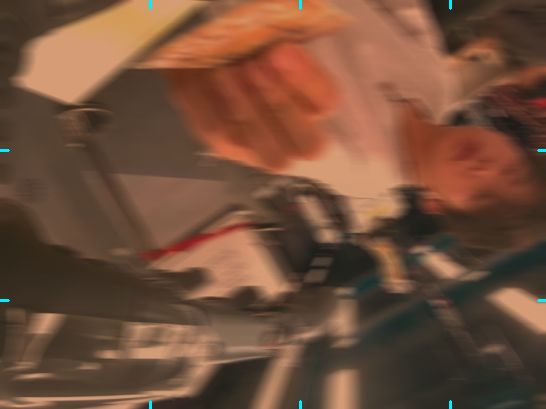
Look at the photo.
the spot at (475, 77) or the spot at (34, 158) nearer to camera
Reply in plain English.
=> That would be the spot at (34, 158).
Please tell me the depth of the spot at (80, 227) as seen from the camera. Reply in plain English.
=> Depth: 1.33 metres.
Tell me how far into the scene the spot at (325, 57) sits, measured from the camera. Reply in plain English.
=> Approximately 0.63 metres.
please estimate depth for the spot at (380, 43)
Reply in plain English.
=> Looks like 0.67 metres.
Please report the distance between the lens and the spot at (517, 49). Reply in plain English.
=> About 2.14 metres.
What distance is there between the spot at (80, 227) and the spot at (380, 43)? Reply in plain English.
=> Just about 1.18 metres.
